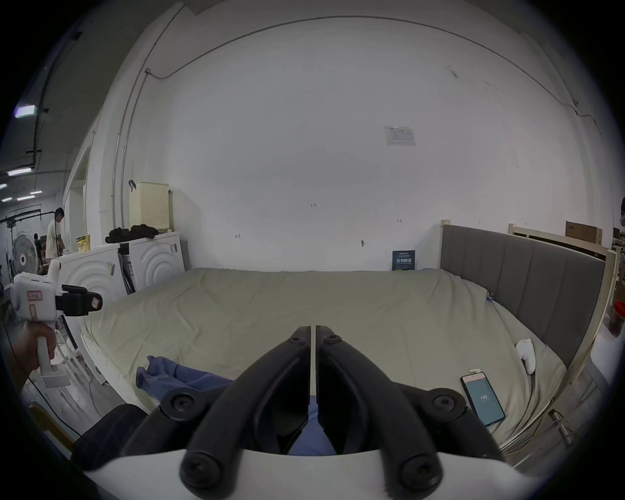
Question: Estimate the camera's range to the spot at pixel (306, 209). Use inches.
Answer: 51.8 inches

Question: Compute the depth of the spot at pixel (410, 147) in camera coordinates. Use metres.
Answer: 1.095 metres

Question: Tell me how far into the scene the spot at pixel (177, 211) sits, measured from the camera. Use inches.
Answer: 60.6 inches

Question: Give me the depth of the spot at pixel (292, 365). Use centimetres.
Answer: 6.9 centimetres

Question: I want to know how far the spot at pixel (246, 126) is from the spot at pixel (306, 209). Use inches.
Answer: 35.7 inches

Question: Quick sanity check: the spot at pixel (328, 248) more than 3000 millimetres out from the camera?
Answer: no

